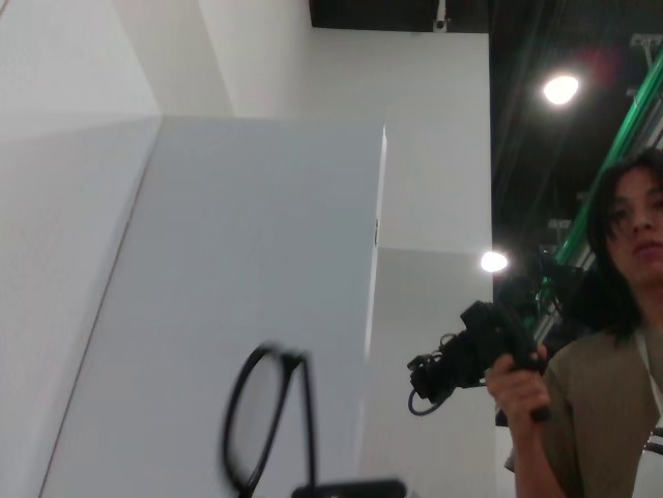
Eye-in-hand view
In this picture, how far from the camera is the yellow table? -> I can't spot any yellow table.
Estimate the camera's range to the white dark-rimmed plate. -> I'd need a view that shows the white dark-rimmed plate, and this one doesn't.
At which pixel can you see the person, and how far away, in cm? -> x=611, y=343, 98.3 cm
